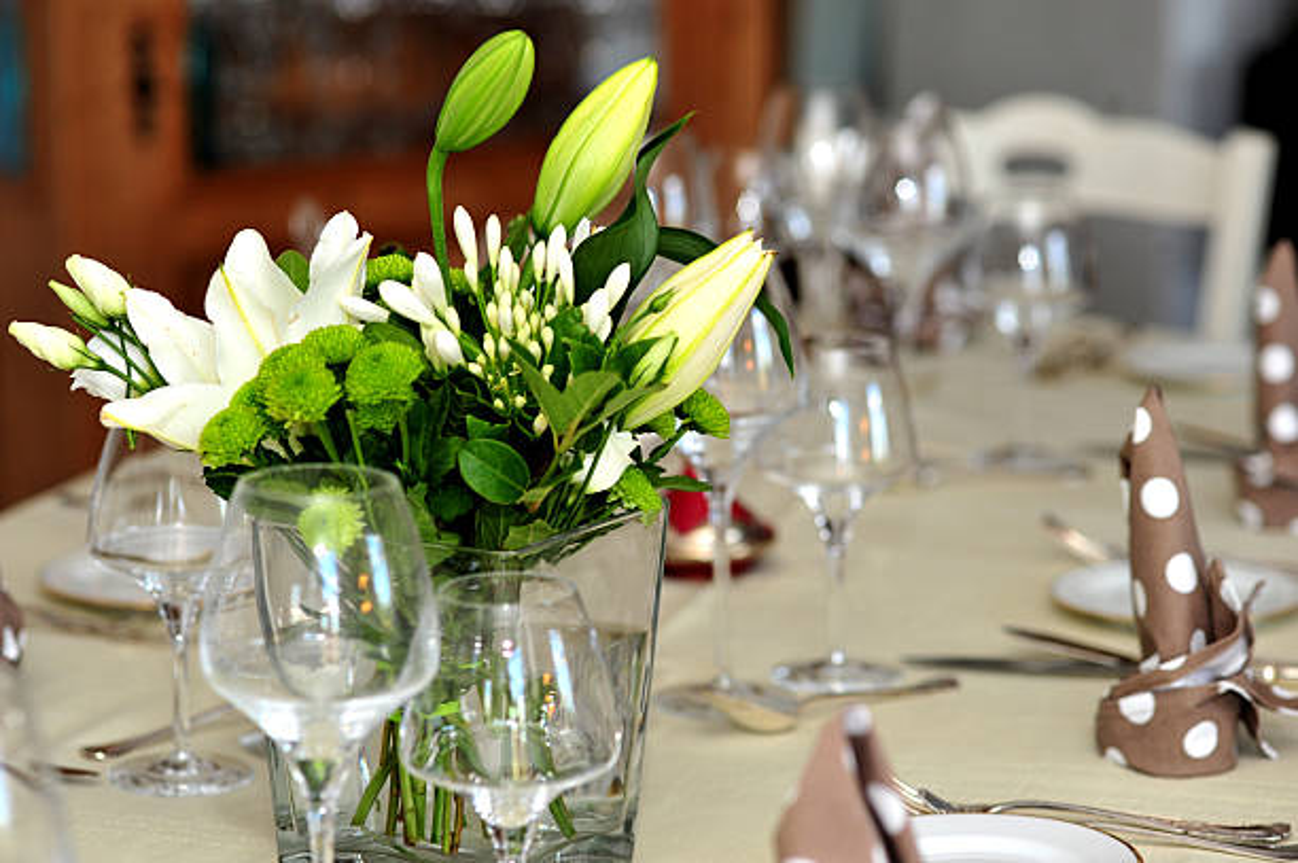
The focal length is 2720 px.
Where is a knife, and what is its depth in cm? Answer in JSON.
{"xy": [1014, 664], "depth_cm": 143.9}
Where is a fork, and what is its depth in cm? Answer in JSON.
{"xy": [1118, 819], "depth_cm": 121.7}
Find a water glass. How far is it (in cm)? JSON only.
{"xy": [174, 573], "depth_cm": 130.7}
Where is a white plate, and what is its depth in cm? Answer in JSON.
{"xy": [1188, 361], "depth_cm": 213.3}
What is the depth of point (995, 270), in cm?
188.0
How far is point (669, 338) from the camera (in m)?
1.11
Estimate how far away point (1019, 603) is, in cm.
155.6
